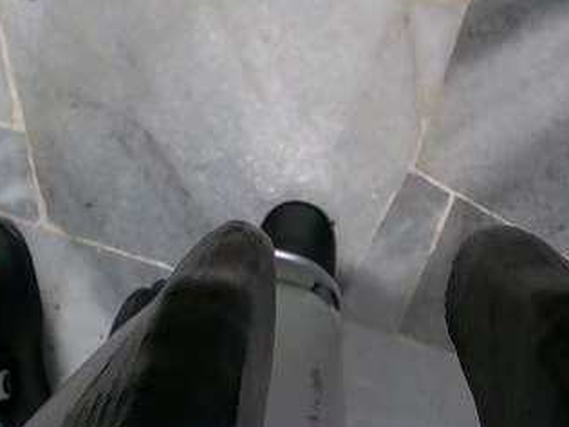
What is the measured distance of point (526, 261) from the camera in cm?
8.4

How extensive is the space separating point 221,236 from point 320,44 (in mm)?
566

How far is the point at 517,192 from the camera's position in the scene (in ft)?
2.089

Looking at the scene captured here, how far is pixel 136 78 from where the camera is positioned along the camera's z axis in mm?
649

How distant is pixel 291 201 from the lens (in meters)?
0.639

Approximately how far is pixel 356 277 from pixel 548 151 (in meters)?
0.201

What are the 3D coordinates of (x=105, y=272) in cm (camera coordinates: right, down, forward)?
(-16.0, 5.3, 65.6)

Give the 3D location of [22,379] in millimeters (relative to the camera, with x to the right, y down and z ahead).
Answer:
(-223, 141, 626)

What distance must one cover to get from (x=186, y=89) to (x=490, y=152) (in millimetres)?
272

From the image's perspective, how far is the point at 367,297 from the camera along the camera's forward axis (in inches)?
25.39

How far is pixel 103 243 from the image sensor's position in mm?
655

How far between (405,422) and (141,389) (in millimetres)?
623

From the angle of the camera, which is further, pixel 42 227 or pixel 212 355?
pixel 42 227

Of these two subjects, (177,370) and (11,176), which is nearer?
(177,370)

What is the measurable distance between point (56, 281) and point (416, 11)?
1.304 ft

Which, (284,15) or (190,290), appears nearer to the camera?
(190,290)

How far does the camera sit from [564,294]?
7.3 centimetres

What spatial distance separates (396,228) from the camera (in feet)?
2.104

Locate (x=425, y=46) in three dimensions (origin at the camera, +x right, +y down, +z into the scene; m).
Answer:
(0.122, -0.145, 0.633)

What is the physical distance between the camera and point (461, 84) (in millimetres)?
634

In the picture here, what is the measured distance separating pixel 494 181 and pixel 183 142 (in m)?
0.276
